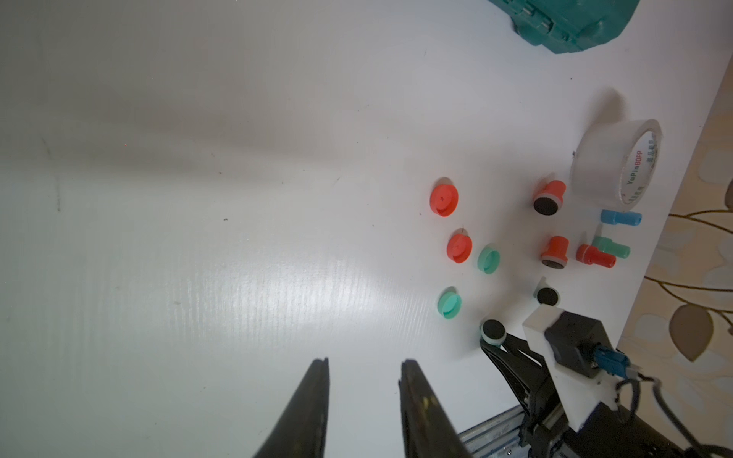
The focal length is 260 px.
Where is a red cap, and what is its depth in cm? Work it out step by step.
Position in the image: (444, 197)
Endpoints: (444, 184), (444, 216)
Apparent size = 216 - 184 = 32 px
Real size ≈ 2.7 cm
Distance = focal length · real size / apparent size = 260 · 2.7 / 32 = 21.9 cm
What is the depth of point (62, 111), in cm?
11.4
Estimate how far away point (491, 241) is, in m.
0.276
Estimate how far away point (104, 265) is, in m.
0.134
